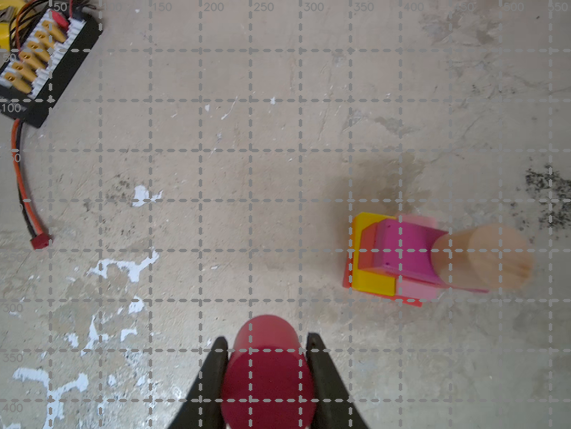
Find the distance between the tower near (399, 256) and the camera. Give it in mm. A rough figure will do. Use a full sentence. As far as I can tell, the tower near (399, 256) is 152 millimeters from the camera.
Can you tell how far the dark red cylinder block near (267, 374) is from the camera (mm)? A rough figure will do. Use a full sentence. Looking through the camera, the dark red cylinder block near (267, 374) is about 73 millimeters away.
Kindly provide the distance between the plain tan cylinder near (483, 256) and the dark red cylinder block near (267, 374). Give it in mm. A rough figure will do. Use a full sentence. Between the plain tan cylinder near (483, 256) and the dark red cylinder block near (267, 374), the distance is 114 millimeters.
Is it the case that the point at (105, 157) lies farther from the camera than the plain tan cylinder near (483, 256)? Yep.
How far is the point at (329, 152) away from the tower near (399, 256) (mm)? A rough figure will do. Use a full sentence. The point at (329, 152) and the tower near (399, 256) sit about 127 millimeters from each other.
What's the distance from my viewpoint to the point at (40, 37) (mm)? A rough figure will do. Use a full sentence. The point at (40, 37) has a depth from the camera of 246 millimeters.
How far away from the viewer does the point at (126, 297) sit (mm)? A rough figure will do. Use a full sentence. From the lens, the point at (126, 297) is about 211 millimeters away.
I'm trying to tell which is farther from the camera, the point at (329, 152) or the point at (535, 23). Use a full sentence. Between the point at (329, 152) and the point at (535, 23), the one lying at greater depth is the point at (535, 23).
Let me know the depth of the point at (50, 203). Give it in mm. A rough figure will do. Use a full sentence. The point at (50, 203) lies at roughly 227 millimeters from the camera.
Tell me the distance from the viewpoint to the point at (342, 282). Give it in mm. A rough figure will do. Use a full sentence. The scene depth at the point at (342, 282) is 219 millimeters.
